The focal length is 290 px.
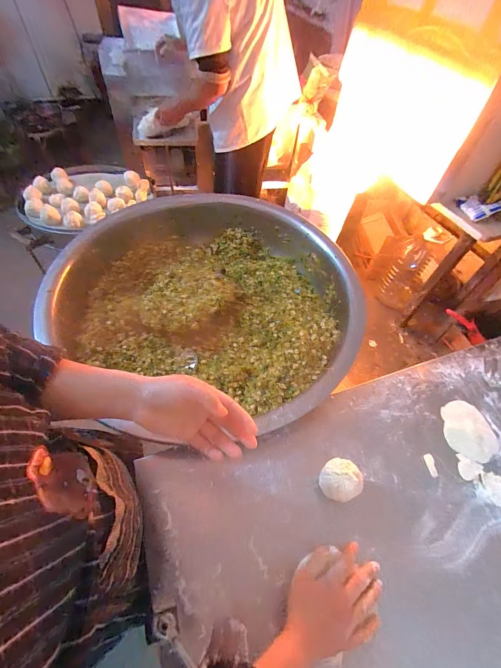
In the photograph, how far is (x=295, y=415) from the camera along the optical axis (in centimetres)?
52.1

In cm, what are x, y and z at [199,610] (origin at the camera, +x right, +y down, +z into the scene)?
(-7.1, 38.4, 40.2)

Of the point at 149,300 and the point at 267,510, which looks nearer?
the point at 267,510

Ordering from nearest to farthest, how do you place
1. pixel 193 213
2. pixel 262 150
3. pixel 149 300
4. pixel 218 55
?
1. pixel 149 300
2. pixel 193 213
3. pixel 218 55
4. pixel 262 150

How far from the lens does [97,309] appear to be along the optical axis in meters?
0.732

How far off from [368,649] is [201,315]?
0.623 meters

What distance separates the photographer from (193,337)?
0.733 metres

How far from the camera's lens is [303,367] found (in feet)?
2.074

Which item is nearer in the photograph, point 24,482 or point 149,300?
point 24,482

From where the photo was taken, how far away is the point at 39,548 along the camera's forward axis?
0.218 m

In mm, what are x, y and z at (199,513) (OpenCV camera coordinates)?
(-84, 294, 476)

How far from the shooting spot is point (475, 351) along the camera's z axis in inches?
27.78

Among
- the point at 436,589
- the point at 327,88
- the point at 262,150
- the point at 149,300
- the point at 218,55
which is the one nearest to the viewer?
the point at 436,589

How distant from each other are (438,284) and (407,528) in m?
1.417

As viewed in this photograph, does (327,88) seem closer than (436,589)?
No

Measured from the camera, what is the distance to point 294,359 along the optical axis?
630 millimetres

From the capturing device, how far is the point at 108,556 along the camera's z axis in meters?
0.323

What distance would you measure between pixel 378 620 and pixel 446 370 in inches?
19.30

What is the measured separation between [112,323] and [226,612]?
0.610 m

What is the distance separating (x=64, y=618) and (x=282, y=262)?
2.763 feet

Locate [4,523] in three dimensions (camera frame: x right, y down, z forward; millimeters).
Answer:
(-175, 135, 207)

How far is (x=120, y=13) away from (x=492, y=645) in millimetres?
2626

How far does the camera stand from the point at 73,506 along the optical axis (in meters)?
0.265
